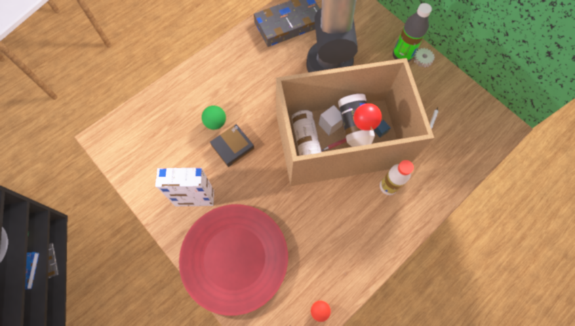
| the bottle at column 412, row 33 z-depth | 96.5 cm. |
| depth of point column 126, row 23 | 209.2 cm. |
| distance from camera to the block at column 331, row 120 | 94.7 cm. |
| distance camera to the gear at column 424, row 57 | 108.3 cm. |
